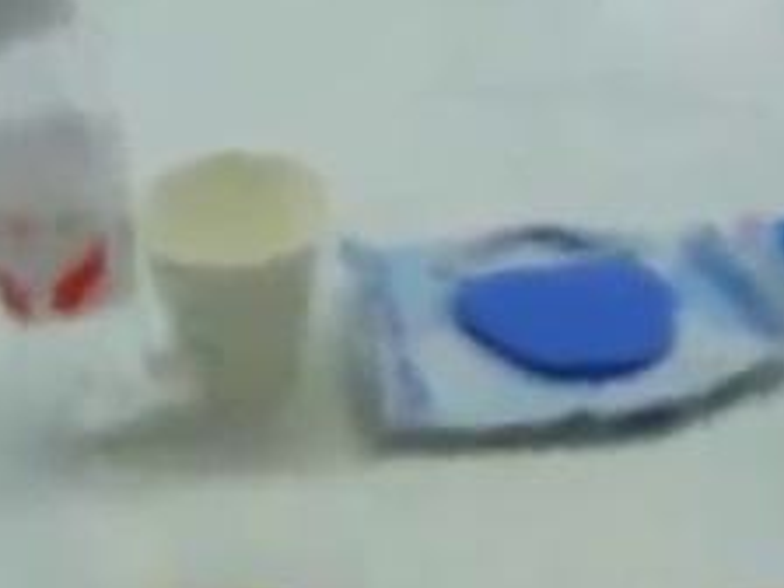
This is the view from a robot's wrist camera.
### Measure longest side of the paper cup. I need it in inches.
Around 3.7 in long.

